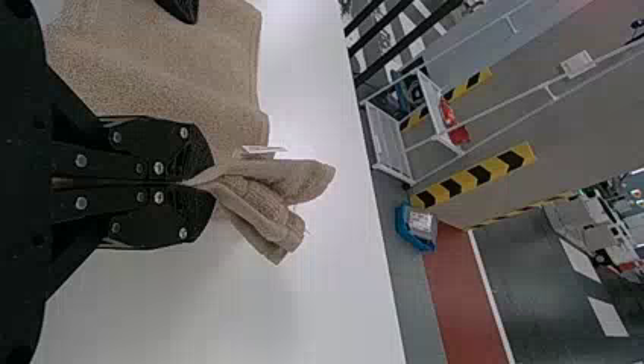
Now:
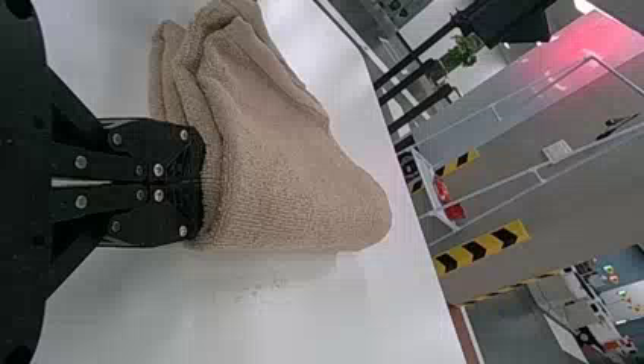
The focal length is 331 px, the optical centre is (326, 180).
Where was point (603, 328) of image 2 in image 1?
[621, 250]
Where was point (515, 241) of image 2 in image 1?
[522, 164]
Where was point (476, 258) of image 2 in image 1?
[480, 182]
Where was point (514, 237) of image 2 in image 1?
[520, 159]
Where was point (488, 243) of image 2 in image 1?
[493, 166]
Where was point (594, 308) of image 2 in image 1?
[614, 231]
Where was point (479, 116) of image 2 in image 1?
[493, 29]
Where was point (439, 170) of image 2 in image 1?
[448, 93]
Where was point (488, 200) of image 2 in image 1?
[496, 123]
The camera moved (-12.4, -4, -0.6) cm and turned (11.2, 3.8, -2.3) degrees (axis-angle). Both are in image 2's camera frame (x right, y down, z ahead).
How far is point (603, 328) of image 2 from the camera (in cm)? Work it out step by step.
Match in image 1: (621, 250)
Lens distortion: small
With the camera's turn undone = (621, 250) rotated by (-11.2, -3.8, 2.3) degrees = (597, 327)
Parallax in x = 597 - 603 = -6 px, too small to triangulate
Depth ≈ 674.8 cm
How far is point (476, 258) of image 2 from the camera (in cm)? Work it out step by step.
Match in image 1: (480, 182)
Lens distortion: small
With the camera's turn undone = (480, 182) rotated by (-11.2, -3.8, 2.3) degrees = (456, 252)
Parallax in x = 456 - 476 = -20 px
Pixels from centre = 456 - 326 = 130 px
Depth = (focal length * move right - pixels from centre * move ahead) / parallax = (331 * (-12.4) - 130 * (-0.6)) / (-20) = (-4104.4 - (-78)) / (-20) = -4026.4 / (-20) = 201.3 cm
